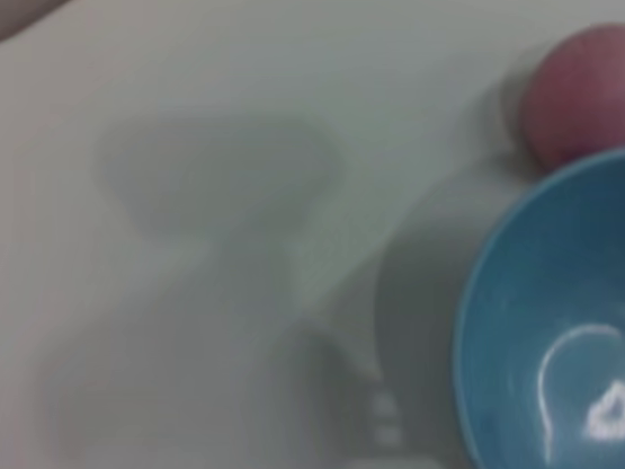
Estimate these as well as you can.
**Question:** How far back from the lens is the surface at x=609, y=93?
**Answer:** 10.6 inches

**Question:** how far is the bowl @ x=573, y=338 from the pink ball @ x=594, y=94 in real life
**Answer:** 3.9 inches

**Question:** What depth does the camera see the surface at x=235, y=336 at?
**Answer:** 11.2 inches

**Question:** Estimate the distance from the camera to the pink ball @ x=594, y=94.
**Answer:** 10.7 inches

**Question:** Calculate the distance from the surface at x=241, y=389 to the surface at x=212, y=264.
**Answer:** 2.1 inches

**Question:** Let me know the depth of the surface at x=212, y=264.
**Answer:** 11.5 inches

